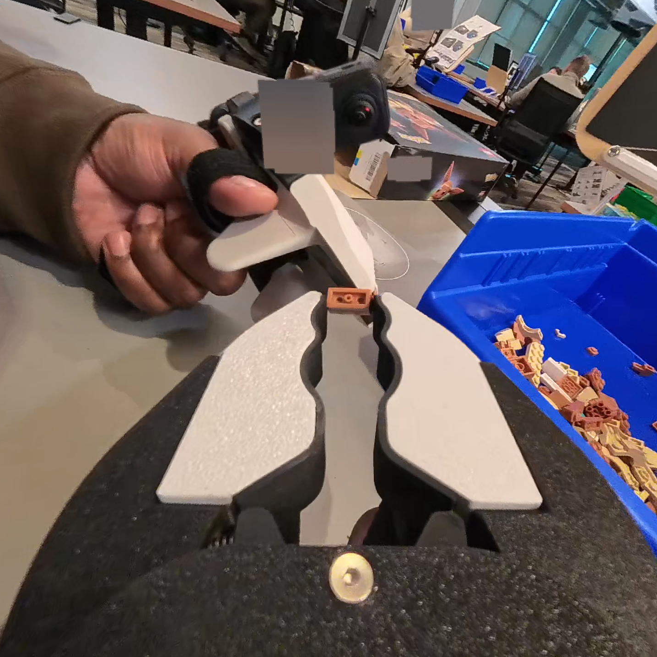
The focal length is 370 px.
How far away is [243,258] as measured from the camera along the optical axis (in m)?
0.15

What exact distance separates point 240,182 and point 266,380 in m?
0.10

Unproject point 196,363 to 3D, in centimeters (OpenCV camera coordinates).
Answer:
(-7.7, 2.0, 22.3)

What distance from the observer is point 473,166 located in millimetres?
540

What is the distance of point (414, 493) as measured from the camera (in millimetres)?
69

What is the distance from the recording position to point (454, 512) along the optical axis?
0.206ft

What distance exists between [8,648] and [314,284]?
0.16m

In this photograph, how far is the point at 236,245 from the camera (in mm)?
155

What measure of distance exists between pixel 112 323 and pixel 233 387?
17.2 cm

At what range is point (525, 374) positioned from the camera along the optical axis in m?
0.25

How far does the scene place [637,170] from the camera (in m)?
0.41

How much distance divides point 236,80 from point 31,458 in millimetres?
678

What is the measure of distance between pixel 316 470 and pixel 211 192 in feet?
0.41

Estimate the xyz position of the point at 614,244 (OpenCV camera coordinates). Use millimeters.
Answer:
(273, -80, 332)

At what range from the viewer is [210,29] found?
1.68 meters

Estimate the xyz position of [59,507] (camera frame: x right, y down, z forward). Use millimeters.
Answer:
(-106, 71, 156)

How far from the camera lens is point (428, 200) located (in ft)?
1.78

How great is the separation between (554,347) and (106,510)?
13.64 inches
